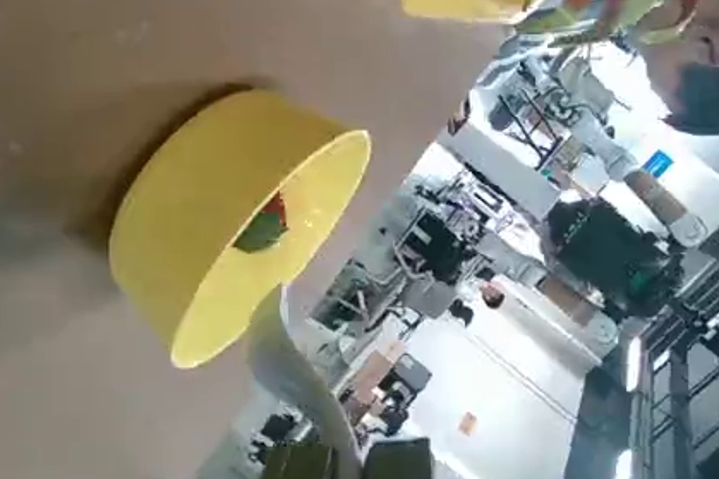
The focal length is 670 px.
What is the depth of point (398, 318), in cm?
630.3
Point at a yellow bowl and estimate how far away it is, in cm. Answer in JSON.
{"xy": [249, 146], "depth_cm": 22.3}
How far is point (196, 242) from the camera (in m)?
0.21
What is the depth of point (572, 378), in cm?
724.3
